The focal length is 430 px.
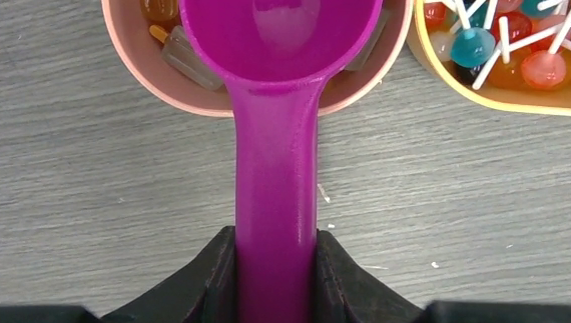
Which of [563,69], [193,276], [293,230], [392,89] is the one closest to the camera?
[193,276]

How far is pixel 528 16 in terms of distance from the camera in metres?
0.162

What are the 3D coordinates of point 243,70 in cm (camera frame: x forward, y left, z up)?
(12.9, 1.2, 2.7)

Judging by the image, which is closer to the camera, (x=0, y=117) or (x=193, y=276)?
(x=193, y=276)

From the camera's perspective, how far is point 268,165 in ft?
0.397

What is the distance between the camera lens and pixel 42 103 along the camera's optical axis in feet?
0.662

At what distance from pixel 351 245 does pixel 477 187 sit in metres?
0.065

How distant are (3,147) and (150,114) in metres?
0.078

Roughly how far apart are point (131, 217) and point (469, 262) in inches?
6.72

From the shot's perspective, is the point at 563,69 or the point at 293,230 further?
the point at 563,69

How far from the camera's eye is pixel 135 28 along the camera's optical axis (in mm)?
160

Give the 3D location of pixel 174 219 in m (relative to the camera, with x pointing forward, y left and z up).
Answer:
(0.216, 0.056, -0.029)

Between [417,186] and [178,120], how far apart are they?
11.5cm

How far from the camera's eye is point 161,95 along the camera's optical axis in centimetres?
15.2

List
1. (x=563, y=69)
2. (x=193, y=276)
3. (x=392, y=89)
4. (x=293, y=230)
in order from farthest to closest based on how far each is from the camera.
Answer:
(x=392, y=89), (x=563, y=69), (x=293, y=230), (x=193, y=276)

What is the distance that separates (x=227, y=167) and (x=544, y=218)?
0.152 metres

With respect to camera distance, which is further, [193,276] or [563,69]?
[563,69]

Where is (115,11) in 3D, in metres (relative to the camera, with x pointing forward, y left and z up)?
(0.148, 0.057, 0.050)

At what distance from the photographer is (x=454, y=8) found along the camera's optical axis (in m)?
0.158

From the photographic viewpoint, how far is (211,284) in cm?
9.3

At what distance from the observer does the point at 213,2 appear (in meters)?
0.141

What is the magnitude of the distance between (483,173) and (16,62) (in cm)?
21.9

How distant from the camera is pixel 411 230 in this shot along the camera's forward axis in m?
0.209
